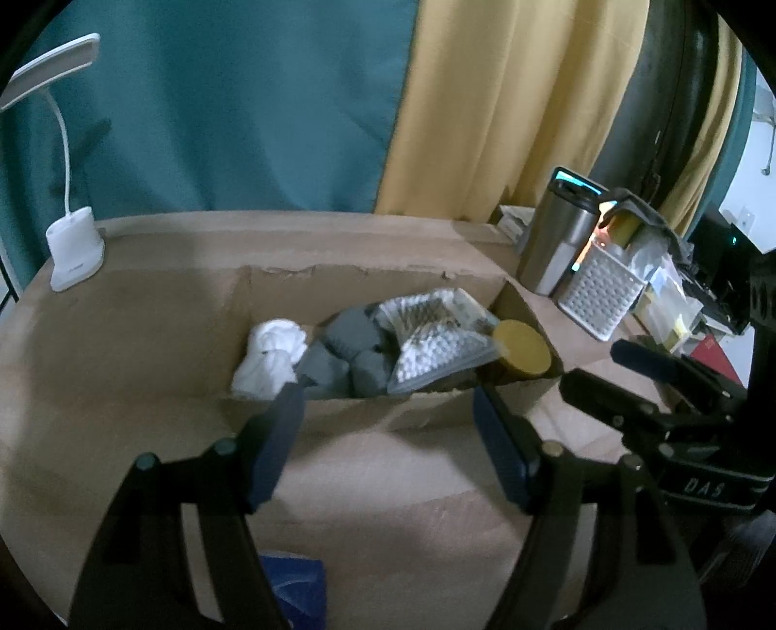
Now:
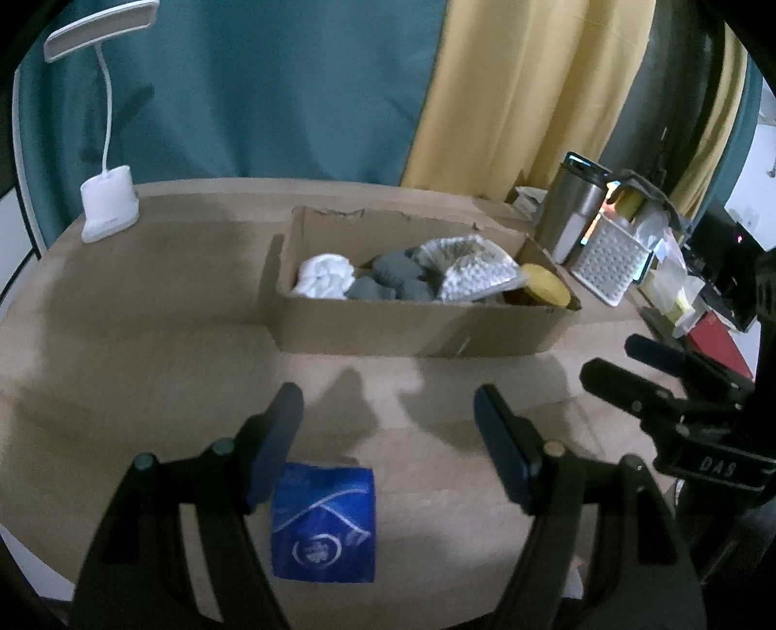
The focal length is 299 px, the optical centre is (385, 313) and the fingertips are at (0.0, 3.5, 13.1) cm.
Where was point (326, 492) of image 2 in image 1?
[275, 583]
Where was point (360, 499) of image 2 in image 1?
[310, 588]
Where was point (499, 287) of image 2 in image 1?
[466, 360]
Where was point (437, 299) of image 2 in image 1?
[392, 380]
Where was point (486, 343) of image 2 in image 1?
[451, 418]
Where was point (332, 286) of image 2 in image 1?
[277, 366]
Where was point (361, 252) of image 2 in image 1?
[316, 310]
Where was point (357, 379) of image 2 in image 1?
[306, 465]
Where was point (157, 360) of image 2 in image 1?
[119, 435]
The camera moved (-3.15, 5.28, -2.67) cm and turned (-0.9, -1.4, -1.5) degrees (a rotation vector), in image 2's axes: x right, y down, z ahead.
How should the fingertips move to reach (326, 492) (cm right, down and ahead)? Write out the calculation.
In image 1: (275, 583)
Lens distortion: too large to triangulate
Depth by eye ≈ 13.9 cm
Right of the camera ≈ -3.2 cm
Down from the camera ≈ 9.8 cm
Offset = (right, down, depth) − fingertips = (-3.2, 9.8, 13.9) − (0.0, 3.5, 13.1) = (-3.2, 6.3, 0.8) cm
Is that point where the fingertips would close? no
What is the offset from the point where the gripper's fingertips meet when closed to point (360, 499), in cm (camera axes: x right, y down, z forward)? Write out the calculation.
In image 1: (310, 588)
Lens distortion: too large to triangulate
Depth by eye ≈ 14.1 cm
Right of the camera ≈ -1.4 cm
Down from the camera ≈ 10.3 cm
Offset = (right, down, depth) − fingertips = (-1.4, 10.3, 14.1) − (0.0, 3.5, 13.1) = (-1.4, 6.8, 1.0) cm
Is that point where the fingertips would close? no
